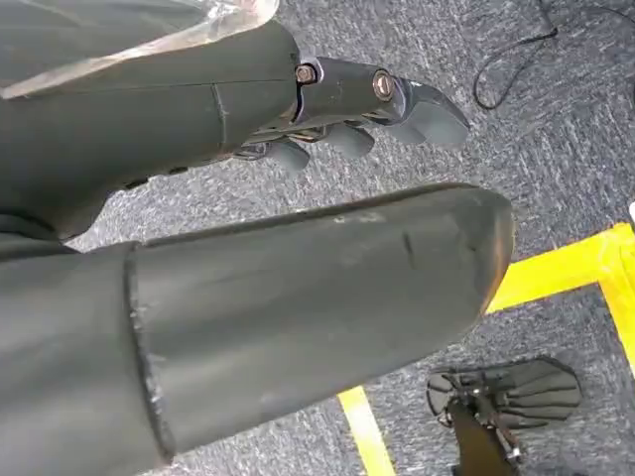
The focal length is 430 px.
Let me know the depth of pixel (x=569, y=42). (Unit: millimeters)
Approximately 526 mm.

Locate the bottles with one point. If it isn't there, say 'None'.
None

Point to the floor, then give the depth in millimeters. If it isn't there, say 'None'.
(x=586, y=169), 531 mm

